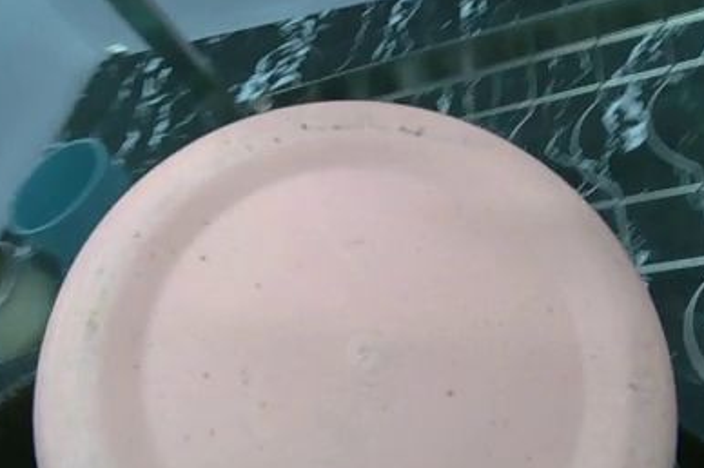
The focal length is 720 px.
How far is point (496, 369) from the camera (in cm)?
7.5
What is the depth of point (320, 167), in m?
0.085
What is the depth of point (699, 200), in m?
0.385
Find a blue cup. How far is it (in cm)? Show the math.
Location: (46, 225)
Opposite edges: (30, 245), (104, 148)
Span in pixels = sqrt((104 - 30)^2 + (245 - 148)^2) = 122 px
Actual span: about 7.7 cm
Depth = focal length * actual span / span in pixels = 720 * 7.7 / 122 = 45.4 cm
